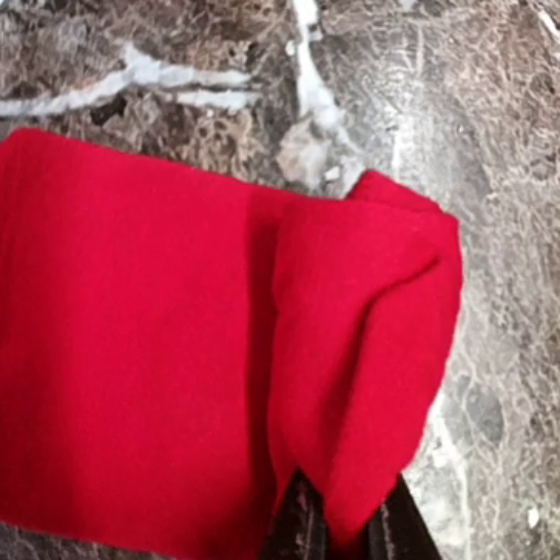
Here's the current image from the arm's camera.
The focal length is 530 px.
Query: To center the gripper's aim on the red fabric near x=128, y=340, which vertical direction in the camera picture?
[A] down [B] up
Result: [B] up
Query: How far do I need to slide sideways to line up with the red fabric near x=128, y=340?
[A] left by 4.2 centimeters [B] right by 4.2 centimeters
Result: [A] left by 4.2 centimeters
